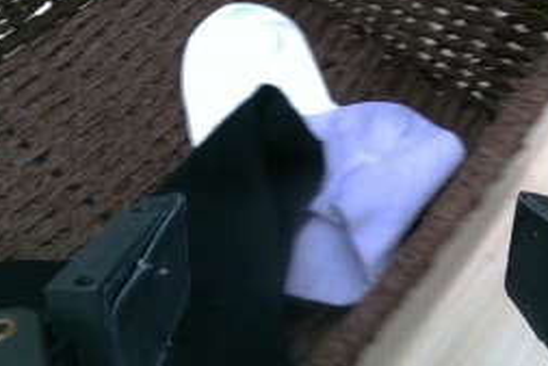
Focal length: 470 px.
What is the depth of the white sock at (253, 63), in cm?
27.8
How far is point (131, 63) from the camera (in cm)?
27.4
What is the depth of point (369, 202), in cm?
20.8
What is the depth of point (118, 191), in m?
0.244
